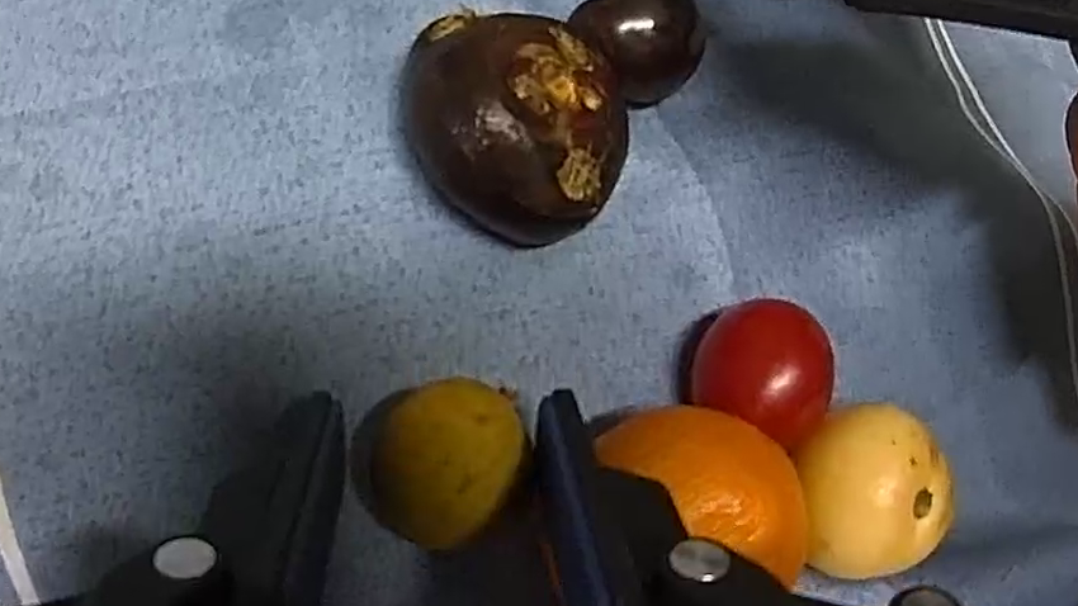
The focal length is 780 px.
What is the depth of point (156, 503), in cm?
11.5
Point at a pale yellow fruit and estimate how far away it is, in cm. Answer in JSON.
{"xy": [871, 489], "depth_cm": 12.1}
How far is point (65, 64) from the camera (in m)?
0.14
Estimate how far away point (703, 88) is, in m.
0.18
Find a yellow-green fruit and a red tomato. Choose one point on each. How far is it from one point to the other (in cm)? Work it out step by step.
Yellow-green fruit: at (445, 463), depth: about 11.3 cm
Red tomato: at (761, 367), depth: about 13.3 cm
Difference in the image plane: about 6.0 cm
Depth difference = 13.3 - 11.3 = 2.0 cm
Distance = sqrt(difference in the image plane^2 + depth difference^2) = sqrt(6.0^2 + 2.0^2) = 6.3 cm
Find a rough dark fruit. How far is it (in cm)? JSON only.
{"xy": [514, 126], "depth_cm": 13.6}
